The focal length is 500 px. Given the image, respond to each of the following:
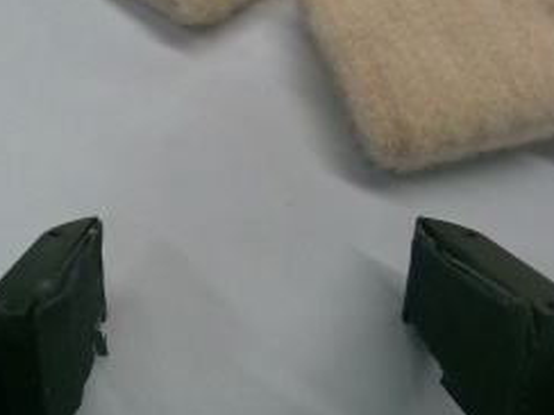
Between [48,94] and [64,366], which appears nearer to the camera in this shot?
[64,366]

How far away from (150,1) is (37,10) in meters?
0.038

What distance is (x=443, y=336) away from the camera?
0.085m

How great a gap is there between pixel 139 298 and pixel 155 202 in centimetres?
2.6

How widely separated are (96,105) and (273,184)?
0.056 m

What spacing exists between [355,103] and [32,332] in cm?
9.5

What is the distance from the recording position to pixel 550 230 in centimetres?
13.3

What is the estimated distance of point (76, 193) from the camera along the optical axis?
122 mm

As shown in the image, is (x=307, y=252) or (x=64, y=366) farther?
(x=307, y=252)

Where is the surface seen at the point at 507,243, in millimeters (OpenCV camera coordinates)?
(56, 9, 130)

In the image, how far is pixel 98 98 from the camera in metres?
0.138

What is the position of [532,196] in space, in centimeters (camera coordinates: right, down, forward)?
(6.6, -0.3, 13.8)

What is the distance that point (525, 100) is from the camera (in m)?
0.125

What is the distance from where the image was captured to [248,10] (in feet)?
0.539

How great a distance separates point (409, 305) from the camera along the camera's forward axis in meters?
0.107

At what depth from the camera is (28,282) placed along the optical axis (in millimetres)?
67

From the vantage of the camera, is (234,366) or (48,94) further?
(48,94)

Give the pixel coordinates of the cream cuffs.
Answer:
[437,64]
